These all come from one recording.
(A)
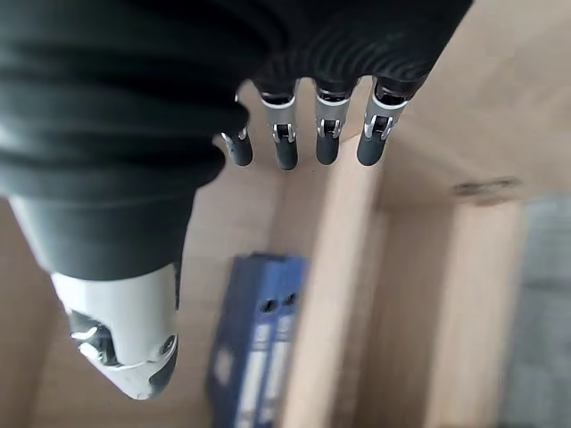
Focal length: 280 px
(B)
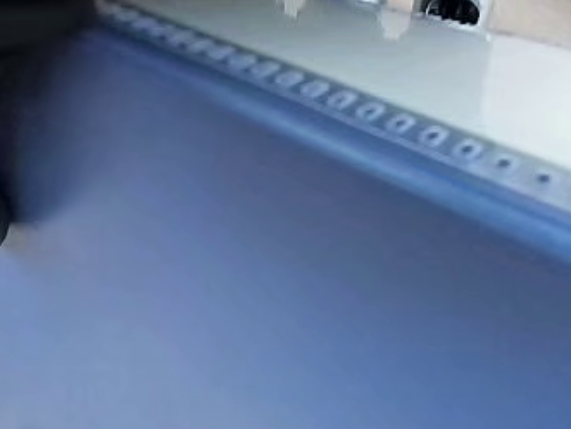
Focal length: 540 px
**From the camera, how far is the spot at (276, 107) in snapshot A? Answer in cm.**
Roughly 12.4 cm from the viewpoint.

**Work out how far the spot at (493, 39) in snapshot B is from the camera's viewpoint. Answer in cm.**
The depth is 7.2 cm.

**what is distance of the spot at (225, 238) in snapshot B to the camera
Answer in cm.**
It's 7.6 cm away.

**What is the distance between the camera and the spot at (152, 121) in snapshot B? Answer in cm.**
About 7.1 cm.

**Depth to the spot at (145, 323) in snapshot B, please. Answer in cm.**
9.4 cm, roughly.

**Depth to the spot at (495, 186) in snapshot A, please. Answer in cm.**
52.8 cm, roughly.

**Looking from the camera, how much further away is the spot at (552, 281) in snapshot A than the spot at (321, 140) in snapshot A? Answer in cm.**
Looks like 33.4 cm.

